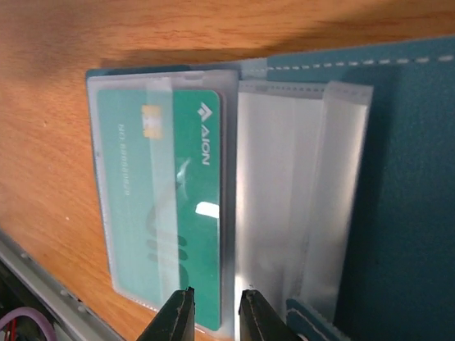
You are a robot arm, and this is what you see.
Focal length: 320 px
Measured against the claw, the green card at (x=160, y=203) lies left.
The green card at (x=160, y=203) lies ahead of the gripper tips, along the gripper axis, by 3.1 cm.
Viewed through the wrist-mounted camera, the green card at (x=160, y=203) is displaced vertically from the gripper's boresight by 1.8 cm up.
